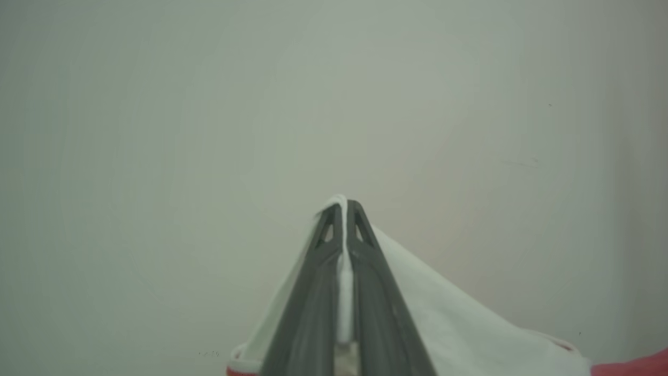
Compute the depth of point (344, 67) in camera coordinates. Measure in m. -> 0.416 metres
Give me the depth of point (117, 258). Measure in m. -> 0.247 metres
How far away from the viewer does point (143, 47) sit, in m? -> 0.358 metres
Could you work out the distance between point (64, 229) and point (344, 67), in m? -> 0.438 metres
What's the distance between point (122, 85) and point (151, 350), in m? -> 0.331 metres
What's the z-distance of point (122, 85) from the camera, in m? -> 0.342 metres
Estimate depth: point (189, 83). Measure in m. -> 0.364 metres
Give me the depth of point (64, 229). Measure in m. -> 0.298 metres
